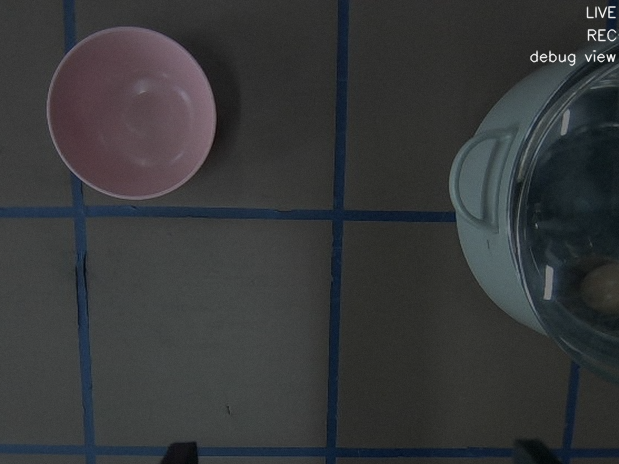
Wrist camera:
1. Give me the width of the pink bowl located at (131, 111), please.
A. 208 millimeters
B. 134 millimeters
B
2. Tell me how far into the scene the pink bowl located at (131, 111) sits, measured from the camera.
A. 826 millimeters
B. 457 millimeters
B
